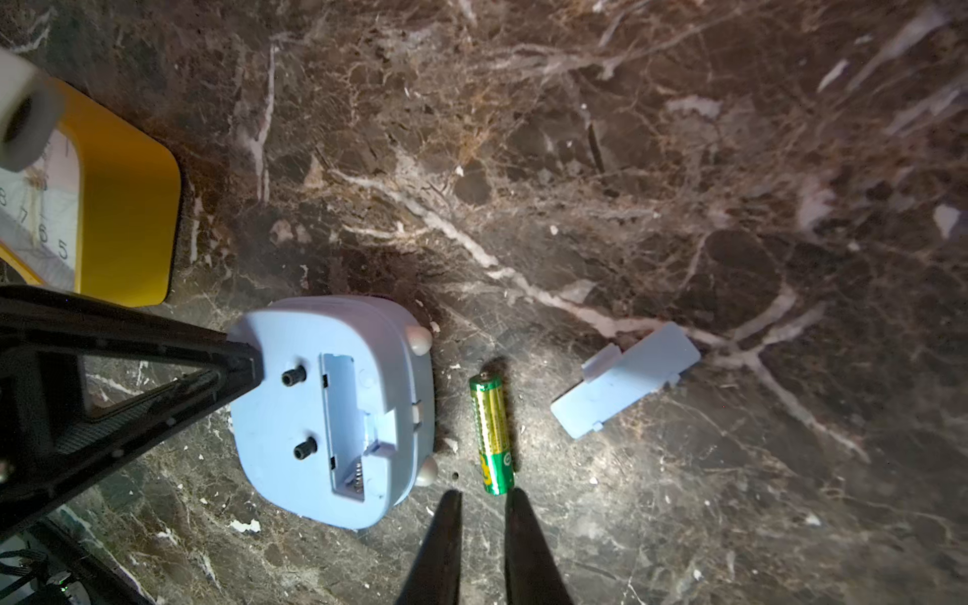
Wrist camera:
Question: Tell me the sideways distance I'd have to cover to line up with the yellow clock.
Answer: 20.1 cm left

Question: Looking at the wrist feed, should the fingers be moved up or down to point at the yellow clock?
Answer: up

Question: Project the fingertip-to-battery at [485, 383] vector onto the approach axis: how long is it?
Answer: roughly 5.2 cm

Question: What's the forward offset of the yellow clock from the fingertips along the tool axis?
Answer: roughly 11.2 cm

